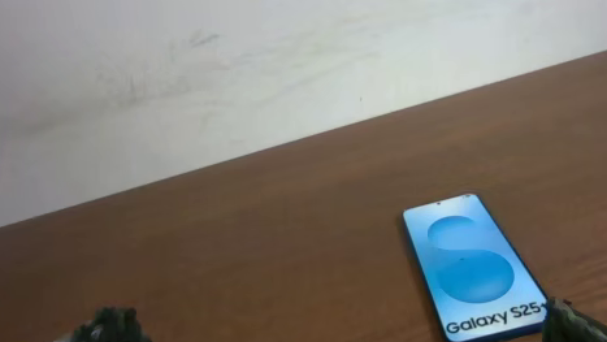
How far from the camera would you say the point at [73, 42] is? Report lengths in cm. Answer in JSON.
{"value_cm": 55.6}
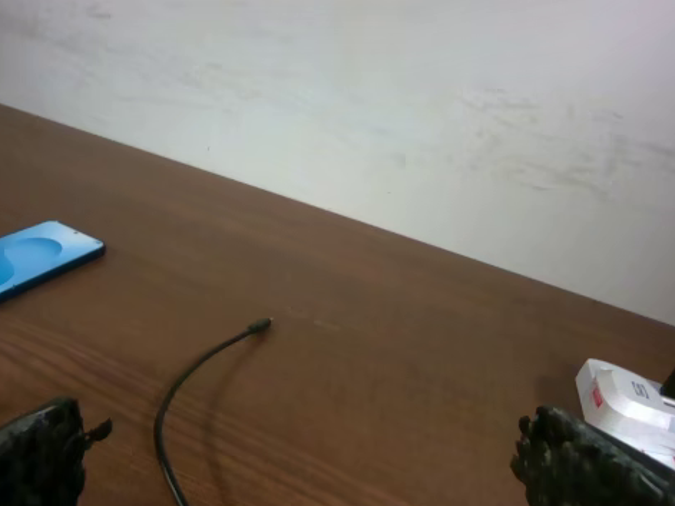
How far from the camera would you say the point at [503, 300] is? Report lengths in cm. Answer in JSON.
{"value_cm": 54.5}
